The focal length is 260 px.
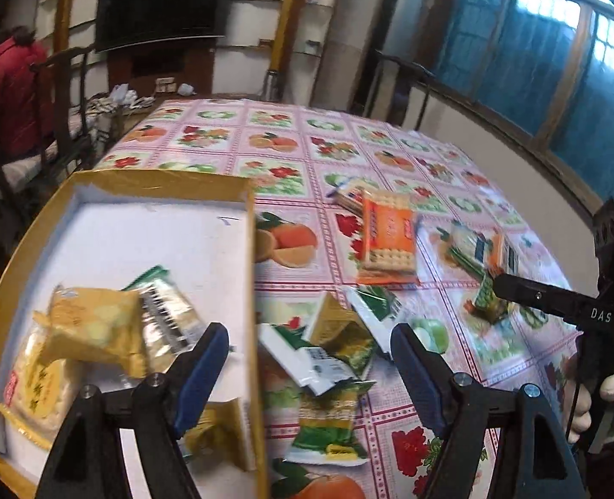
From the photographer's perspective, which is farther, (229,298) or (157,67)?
(157,67)

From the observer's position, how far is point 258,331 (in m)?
0.161

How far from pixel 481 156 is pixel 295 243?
147.4 cm

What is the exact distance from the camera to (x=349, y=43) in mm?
1690

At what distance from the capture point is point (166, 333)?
5.91 inches

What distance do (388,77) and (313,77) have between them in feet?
2.609

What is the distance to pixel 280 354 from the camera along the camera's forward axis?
0.143 m

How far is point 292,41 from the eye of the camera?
64.56 inches

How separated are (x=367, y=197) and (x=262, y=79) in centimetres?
221.2

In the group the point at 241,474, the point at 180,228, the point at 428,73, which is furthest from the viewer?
the point at 428,73

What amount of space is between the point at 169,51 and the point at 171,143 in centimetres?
211.3

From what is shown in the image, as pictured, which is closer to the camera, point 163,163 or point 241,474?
point 241,474

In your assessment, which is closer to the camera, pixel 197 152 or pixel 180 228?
pixel 180 228

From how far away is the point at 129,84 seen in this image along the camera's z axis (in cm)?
160.7

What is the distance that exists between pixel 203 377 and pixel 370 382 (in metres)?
0.114

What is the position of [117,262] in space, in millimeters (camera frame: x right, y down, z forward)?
(-170, 10, 193)

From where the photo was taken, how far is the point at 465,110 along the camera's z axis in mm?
1272

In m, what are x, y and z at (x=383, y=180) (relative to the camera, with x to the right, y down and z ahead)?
(0.122, -0.111, 0.400)

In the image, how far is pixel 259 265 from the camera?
23.5 cm

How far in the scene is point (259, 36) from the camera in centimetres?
162.6

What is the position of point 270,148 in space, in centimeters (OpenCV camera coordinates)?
(-5.9, -16.3, 40.4)

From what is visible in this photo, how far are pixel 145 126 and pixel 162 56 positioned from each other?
2032mm

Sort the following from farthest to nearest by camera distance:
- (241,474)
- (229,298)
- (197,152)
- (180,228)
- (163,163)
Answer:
(197,152), (163,163), (180,228), (229,298), (241,474)
